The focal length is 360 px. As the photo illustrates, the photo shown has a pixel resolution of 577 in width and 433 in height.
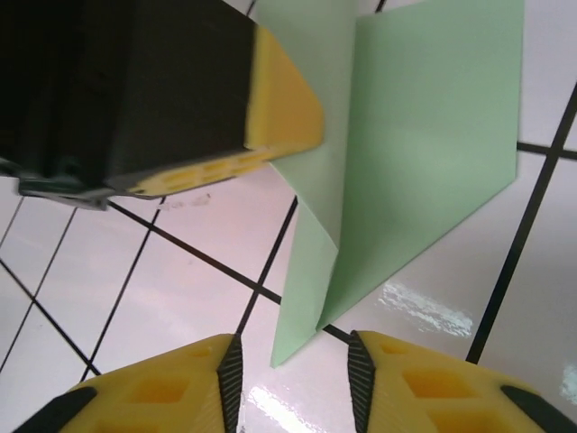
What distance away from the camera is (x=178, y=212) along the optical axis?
0.758ft

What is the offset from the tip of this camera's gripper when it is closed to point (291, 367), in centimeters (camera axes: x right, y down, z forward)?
(0.0, 3.4, 7.1)

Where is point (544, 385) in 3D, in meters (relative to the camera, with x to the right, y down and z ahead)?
(0.086, 0.055, 0.118)

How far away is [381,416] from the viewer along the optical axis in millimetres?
70

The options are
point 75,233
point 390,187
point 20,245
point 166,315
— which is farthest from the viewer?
point 20,245

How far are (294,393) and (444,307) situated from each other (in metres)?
0.076

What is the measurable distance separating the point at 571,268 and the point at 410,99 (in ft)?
0.317

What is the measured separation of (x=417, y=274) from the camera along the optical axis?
14.8cm

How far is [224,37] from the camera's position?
94 millimetres

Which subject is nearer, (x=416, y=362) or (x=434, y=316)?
(x=416, y=362)

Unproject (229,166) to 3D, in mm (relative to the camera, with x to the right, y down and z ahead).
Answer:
(-19, -17, 114)

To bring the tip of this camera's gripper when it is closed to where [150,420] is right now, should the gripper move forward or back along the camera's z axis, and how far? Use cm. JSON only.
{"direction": "back", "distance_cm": 3.6}

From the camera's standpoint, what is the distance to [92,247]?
27.0cm

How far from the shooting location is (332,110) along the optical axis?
0.440ft

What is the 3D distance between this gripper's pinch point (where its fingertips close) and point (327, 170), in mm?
67

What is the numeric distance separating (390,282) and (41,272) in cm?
29.2

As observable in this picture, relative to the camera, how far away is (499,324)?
0.129 m

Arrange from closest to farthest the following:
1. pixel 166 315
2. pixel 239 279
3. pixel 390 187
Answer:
pixel 390 187, pixel 239 279, pixel 166 315

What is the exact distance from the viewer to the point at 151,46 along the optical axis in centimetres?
8.9

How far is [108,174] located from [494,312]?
0.136m

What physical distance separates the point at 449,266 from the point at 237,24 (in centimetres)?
11.6

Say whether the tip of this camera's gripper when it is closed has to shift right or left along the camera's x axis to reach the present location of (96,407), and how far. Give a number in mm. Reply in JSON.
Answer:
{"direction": "left", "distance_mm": 34}

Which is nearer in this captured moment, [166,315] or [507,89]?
[507,89]

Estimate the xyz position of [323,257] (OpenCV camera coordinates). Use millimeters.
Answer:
(17, 18, 170)

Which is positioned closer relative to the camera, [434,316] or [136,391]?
[136,391]

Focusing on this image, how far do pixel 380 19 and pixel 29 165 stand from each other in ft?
0.595

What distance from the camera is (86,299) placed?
0.842 ft
